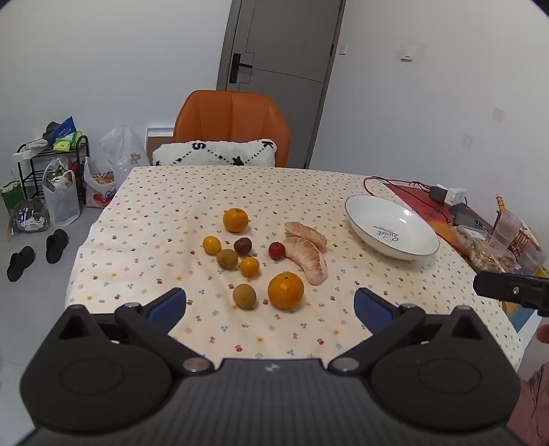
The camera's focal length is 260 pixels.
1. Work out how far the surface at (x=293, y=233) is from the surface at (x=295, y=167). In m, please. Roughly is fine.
1.94 metres
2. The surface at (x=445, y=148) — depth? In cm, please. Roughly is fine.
94 centimetres
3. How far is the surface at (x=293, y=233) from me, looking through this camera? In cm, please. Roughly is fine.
39 centimetres
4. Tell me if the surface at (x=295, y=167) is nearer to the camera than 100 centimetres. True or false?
False
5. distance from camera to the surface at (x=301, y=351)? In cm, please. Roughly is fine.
24 centimetres
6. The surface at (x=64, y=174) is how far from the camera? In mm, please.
1223 millimetres
